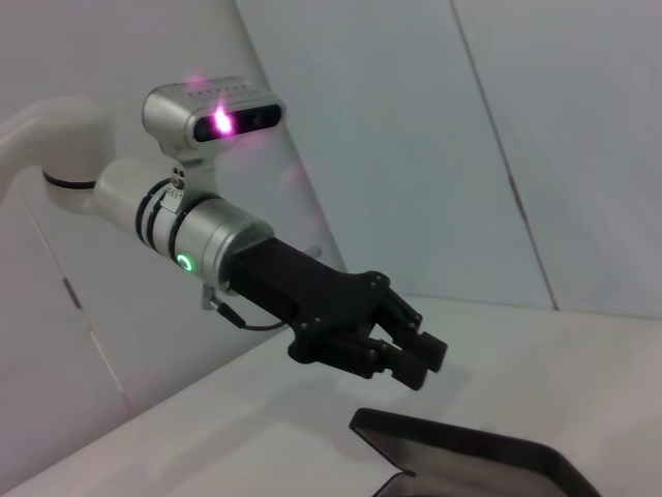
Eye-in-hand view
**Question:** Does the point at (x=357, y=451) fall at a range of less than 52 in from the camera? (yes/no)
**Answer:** Yes

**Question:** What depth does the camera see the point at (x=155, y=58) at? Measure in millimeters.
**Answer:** 857 mm

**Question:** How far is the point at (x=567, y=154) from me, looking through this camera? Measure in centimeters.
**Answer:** 56.6 cm

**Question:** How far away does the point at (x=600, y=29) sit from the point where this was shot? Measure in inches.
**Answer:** 19.5 in

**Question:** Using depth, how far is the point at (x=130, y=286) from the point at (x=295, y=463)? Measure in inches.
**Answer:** 15.4 in

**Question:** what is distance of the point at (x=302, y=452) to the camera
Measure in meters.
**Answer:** 0.583 m

